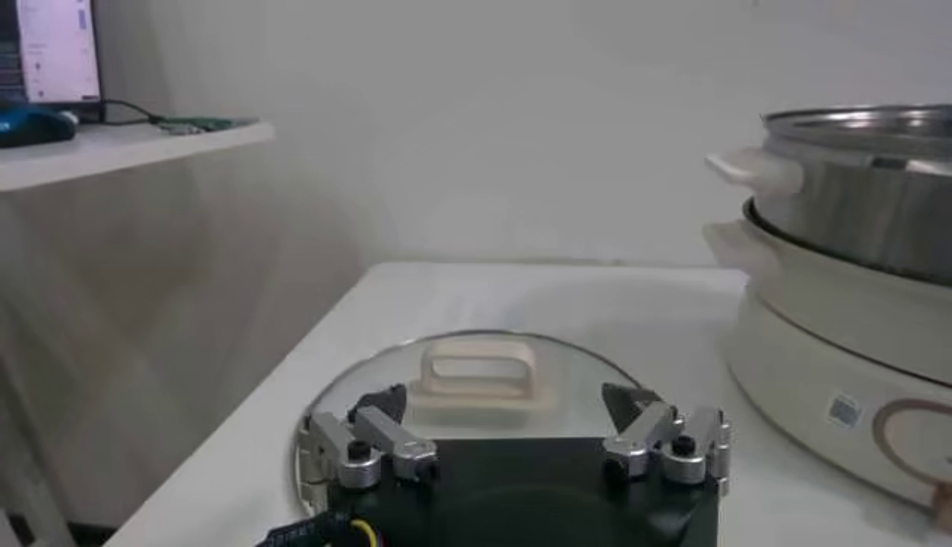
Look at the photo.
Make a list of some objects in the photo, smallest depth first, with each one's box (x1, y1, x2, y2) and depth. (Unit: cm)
1. stainless steel steamer pot: [707, 106, 952, 285], 26.9 cm
2. white electric cooking pot: [704, 202, 952, 386], 27.4 cm
3. glass pot lid: [293, 330, 640, 513], 37.0 cm
4. glass pot lid: [765, 104, 952, 159], 41.5 cm
5. computer monitor: [0, 0, 101, 107], 62.9 cm

